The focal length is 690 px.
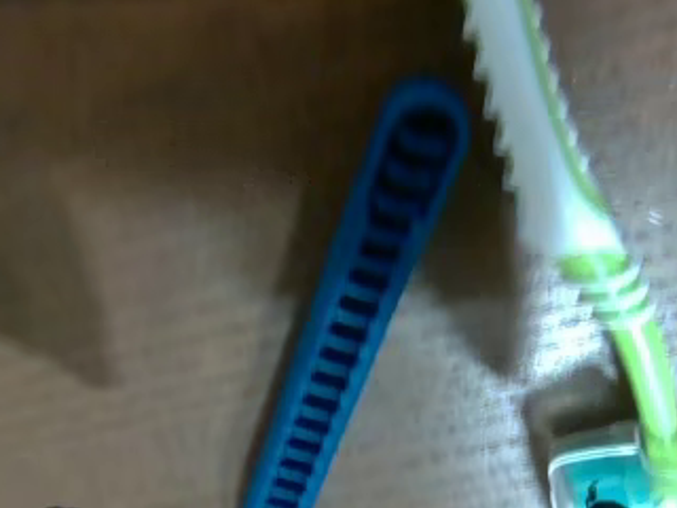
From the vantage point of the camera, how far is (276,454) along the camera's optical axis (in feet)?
0.37

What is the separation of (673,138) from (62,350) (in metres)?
0.10

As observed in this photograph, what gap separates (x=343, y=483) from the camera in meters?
0.12

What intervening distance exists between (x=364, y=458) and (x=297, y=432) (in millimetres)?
18

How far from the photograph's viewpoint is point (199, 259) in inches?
4.19

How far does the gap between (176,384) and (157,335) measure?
1.0cm

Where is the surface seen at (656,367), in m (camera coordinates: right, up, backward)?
(0.047, -0.017, -0.101)

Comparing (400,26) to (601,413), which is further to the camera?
(601,413)

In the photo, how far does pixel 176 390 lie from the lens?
0.12 meters

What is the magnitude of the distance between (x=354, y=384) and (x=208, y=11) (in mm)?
56

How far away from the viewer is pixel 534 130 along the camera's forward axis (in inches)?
3.26

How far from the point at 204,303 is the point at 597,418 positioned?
0.224 ft

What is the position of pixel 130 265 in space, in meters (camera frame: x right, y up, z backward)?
(-0.033, -0.002, -0.107)

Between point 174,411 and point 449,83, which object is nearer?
point 449,83

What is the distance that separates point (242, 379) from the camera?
0.380 feet

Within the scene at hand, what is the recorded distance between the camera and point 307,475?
0.371 feet

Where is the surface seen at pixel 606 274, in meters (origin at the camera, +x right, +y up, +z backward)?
(0.035, -0.003, -0.092)

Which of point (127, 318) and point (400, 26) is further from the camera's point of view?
point (127, 318)

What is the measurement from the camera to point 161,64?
0.09 metres

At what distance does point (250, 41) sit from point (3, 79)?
35 mm

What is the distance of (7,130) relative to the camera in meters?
0.10
